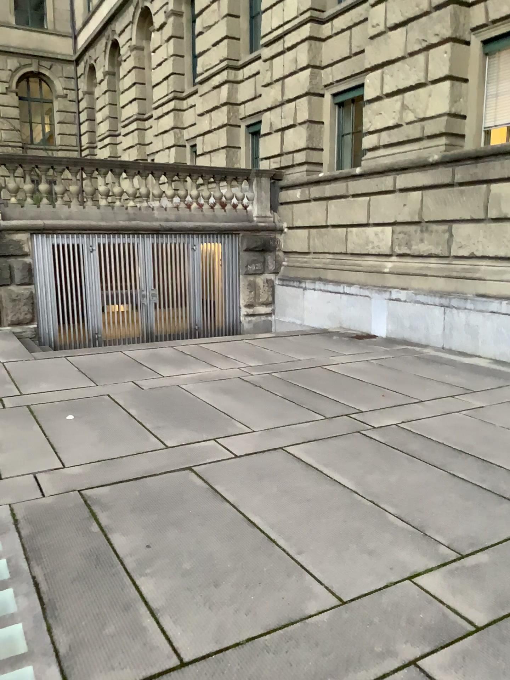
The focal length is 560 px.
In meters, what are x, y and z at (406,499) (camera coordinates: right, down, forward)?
(0.91, 0.99, 3.35)

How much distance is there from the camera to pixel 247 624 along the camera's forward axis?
2.27 m

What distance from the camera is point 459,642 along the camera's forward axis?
2172 millimetres

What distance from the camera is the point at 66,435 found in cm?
438

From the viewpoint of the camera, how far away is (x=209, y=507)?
10.7ft

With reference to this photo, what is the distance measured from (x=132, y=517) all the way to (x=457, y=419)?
291 cm

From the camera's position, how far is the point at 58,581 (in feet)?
8.30

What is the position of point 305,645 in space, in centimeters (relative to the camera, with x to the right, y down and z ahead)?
(20, 119, 215)

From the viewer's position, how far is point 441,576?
2.59 metres

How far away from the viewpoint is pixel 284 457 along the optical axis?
13.3ft

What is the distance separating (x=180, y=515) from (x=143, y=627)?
3.05 ft

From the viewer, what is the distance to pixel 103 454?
4023 millimetres

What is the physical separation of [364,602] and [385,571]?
0.90ft

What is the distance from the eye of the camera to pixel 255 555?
2.77m

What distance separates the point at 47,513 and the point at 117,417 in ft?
5.55

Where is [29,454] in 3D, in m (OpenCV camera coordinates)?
(-1.59, 0.86, 4.00)
